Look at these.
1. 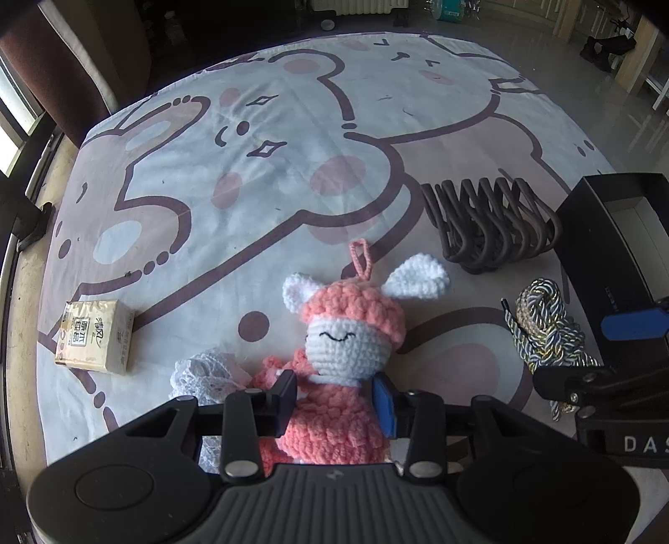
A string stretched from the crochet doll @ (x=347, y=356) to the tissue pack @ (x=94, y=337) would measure 19 cm.
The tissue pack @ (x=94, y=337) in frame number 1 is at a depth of 18 cm.
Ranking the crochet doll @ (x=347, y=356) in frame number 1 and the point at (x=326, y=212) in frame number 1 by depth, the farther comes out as the point at (x=326, y=212) in frame number 1.
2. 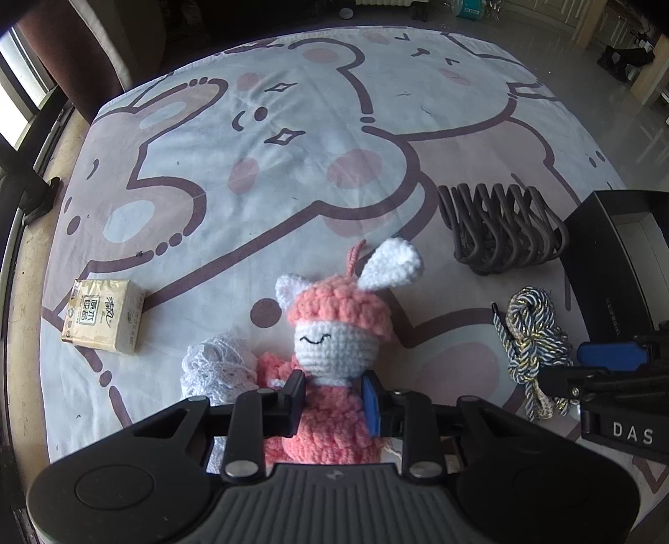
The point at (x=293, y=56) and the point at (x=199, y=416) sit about 43 cm from each other.
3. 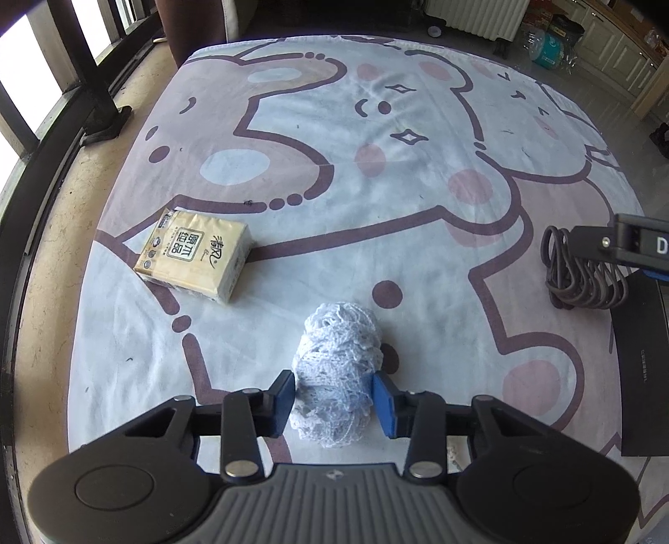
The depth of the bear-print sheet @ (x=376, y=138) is 26 cm.
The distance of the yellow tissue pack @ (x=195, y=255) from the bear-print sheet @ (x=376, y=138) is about 20 cm.
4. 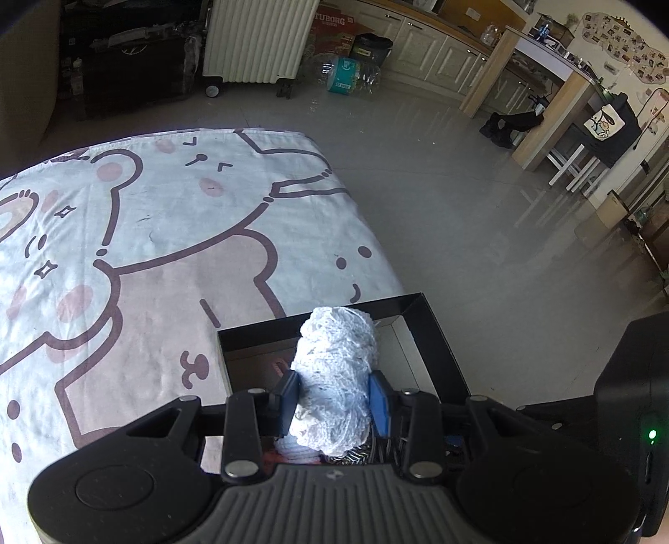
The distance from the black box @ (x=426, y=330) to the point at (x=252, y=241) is 22 cm.
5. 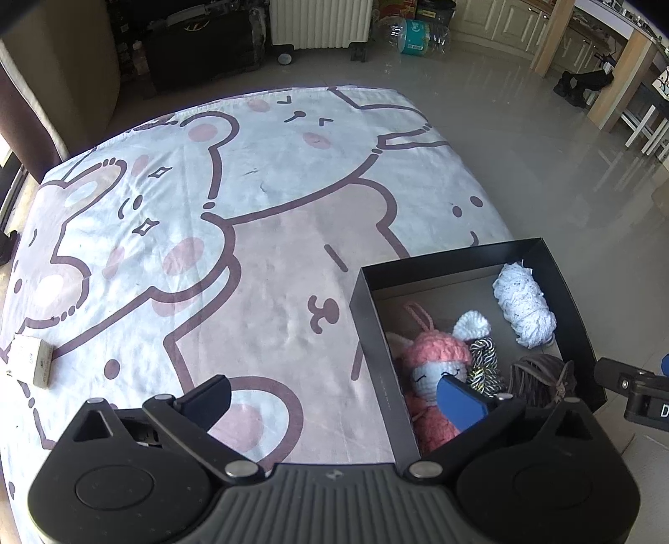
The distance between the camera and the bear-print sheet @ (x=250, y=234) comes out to 32 cm.
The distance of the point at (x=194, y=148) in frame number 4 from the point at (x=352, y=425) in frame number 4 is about 48 cm.
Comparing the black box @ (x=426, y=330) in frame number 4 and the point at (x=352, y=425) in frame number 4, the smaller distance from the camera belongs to the point at (x=352, y=425) in frame number 4.
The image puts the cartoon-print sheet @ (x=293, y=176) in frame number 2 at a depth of 24 cm.
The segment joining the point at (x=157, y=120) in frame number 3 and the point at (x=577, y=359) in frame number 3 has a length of 50 cm.
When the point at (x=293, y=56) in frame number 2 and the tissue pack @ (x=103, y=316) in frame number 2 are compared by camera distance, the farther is the point at (x=293, y=56) in frame number 2.
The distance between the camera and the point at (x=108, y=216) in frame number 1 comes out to 25 cm.
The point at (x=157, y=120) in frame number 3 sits 28 cm from the camera.
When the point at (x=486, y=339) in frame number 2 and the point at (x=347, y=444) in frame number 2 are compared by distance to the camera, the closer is the point at (x=347, y=444) in frame number 2.
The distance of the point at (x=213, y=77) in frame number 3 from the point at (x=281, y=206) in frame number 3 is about 26 cm.
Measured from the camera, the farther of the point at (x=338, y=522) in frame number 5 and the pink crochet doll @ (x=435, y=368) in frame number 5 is the pink crochet doll @ (x=435, y=368) in frame number 5.
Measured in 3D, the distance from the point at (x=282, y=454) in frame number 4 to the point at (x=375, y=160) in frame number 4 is 88 cm.
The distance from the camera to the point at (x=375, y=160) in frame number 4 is 88 cm.
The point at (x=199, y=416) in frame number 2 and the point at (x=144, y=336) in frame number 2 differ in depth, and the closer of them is the point at (x=199, y=416) in frame number 2.
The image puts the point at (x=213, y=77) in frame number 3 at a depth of 30 cm.
